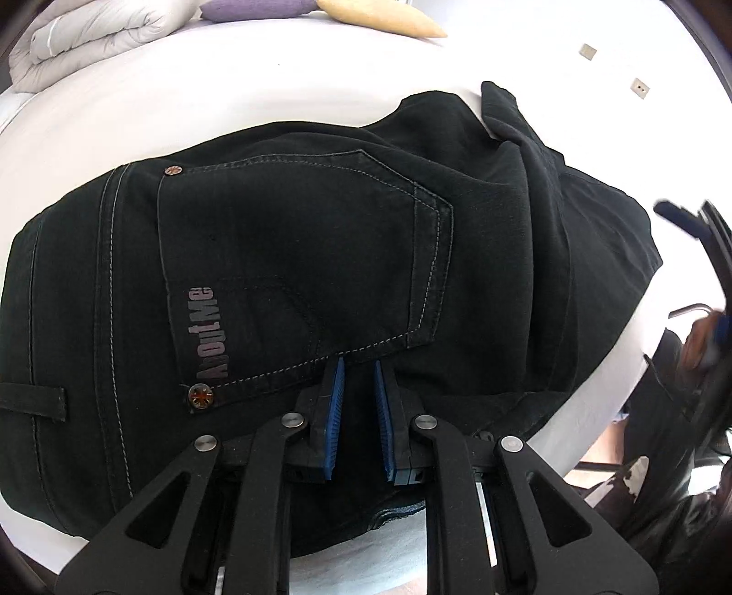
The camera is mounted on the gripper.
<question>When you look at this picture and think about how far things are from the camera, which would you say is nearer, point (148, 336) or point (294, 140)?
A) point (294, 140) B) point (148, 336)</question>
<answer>B) point (148, 336)</answer>
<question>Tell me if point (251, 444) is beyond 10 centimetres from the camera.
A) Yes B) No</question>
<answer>B) No</answer>
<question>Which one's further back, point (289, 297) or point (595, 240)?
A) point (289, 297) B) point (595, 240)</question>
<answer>B) point (595, 240)</answer>
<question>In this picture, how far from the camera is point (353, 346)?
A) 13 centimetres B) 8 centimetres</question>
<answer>A) 13 centimetres</answer>
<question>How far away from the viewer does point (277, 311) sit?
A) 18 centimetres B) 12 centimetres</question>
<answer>B) 12 centimetres</answer>
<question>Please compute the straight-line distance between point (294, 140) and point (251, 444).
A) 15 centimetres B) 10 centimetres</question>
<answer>A) 15 centimetres</answer>
